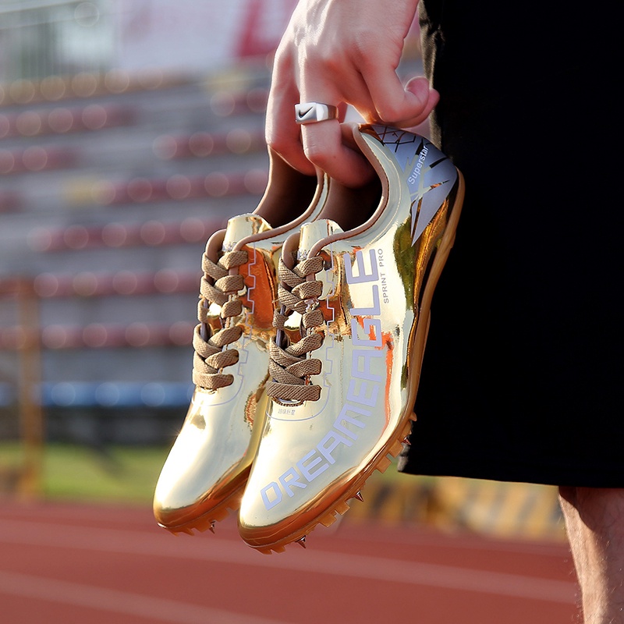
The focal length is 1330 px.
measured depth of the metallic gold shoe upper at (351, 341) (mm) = 759
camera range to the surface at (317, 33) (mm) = 760
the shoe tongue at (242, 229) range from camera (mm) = 808
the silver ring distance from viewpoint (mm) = 760
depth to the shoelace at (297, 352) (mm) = 757
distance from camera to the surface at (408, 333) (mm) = 756
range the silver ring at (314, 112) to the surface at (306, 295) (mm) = 105
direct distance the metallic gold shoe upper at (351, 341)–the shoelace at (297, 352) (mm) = 31
